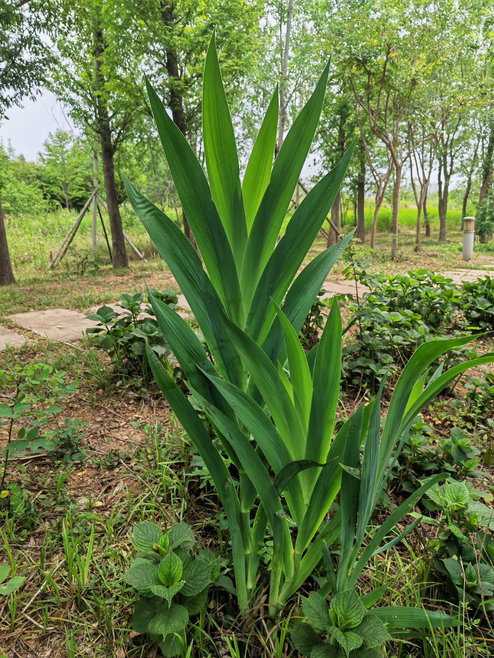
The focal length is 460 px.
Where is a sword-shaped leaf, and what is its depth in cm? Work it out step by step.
Pixel: (199, 208)
Endpoints: (147, 80), (242, 325)
Size in the image = sqrt((242 - 147)^2 + (325 - 80)^2) = 263 px
Actual size ≈ 45.8 cm
Distance from the camera = focal length * actual size / size in the image = 460 * 45.8 / 263 = 80.1 cm
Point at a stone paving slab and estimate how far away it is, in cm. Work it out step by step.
Pixel: (55, 324)
Endpoints: (11, 318), (95, 326)
Size in the image = sqrt((95 - 11)^2 + (326 - 318)^2) = 84 px
Actual size ≈ 49.4 cm
Distance from the camera = focal length * actual size / size in the image = 460 * 49.4 / 84 = 270.5 cm
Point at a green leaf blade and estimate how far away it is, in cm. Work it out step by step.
Pixel: (222, 155)
Endpoints: (214, 33), (240, 268)
Size in the image = sqrt((240 - 214)^2 + (268 - 33)^2) = 236 px
Actual size ≈ 41.7 cm
Distance from the camera = focal length * actual size / size in the image = 460 * 41.7 / 236 = 81.3 cm
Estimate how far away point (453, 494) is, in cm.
106.2
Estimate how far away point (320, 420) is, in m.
0.781
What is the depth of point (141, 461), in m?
1.307
